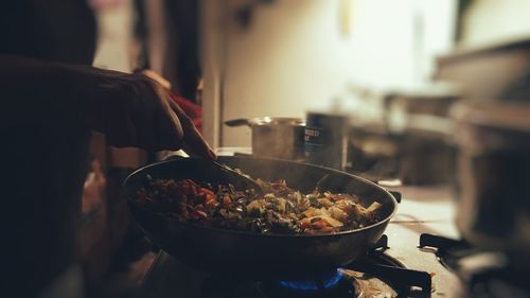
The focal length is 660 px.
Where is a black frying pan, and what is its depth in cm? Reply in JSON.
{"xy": [253, 244], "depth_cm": 72.0}
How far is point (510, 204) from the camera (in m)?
0.54
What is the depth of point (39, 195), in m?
0.95
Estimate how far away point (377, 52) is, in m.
0.85
